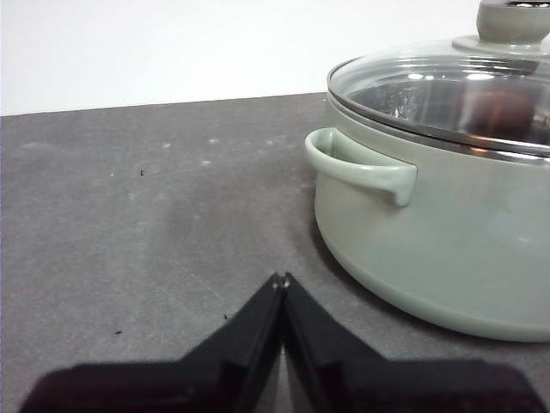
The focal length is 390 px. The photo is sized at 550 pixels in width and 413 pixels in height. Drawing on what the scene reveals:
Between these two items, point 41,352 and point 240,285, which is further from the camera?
point 240,285

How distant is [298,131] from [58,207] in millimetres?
341

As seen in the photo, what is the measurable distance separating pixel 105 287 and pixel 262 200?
17.8 cm

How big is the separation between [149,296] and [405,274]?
0.189m

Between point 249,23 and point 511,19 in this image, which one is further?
point 249,23

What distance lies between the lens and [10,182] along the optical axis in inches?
18.12

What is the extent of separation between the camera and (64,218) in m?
0.393

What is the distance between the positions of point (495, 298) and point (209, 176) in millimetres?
337

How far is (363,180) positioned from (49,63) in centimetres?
65.5

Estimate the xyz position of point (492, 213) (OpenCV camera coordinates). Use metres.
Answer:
(0.106, 0.003, 0.196)

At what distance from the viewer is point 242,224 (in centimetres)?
38.2

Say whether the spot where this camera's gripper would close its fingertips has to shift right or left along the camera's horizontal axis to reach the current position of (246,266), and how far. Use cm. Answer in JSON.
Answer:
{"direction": "left", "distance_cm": 3.0}

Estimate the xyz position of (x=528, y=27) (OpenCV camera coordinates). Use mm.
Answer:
(148, -108, 234)

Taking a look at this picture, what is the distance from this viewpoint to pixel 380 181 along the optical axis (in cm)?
20.5

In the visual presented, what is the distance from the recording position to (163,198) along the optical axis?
42.6 centimetres

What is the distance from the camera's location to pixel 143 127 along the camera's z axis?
613 millimetres

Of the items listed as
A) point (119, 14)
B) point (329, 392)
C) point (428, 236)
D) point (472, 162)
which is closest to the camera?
point (329, 392)

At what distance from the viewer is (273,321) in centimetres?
10.6

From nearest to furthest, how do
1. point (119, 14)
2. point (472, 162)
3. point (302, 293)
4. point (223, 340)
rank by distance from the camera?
point (223, 340) → point (302, 293) → point (472, 162) → point (119, 14)

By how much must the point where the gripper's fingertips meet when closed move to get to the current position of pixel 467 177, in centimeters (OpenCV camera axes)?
(9.2, -4.1, 6.1)

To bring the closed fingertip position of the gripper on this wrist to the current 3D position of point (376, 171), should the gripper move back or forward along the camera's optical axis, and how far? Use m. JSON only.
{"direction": "forward", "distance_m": 0.070}

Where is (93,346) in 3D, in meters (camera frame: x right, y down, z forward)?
(-0.125, 0.093, 0.261)

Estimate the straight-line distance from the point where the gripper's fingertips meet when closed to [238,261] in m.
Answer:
0.205

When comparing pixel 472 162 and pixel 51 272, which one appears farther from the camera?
pixel 51 272

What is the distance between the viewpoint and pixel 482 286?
21.8cm

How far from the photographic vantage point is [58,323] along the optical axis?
10.92 inches

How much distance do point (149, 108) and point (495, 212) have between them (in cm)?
62.9
